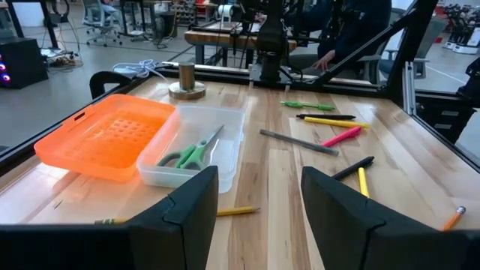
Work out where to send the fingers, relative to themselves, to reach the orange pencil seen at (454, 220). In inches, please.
Roughly 10.3 inches right, 5.9 inches down and 6.2 inches forward.
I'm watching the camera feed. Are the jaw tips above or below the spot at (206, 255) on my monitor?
The jaw tips appear above the spot at (206, 255) in the frame.
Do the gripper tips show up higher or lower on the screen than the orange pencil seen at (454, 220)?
The gripper tips are higher in the picture.
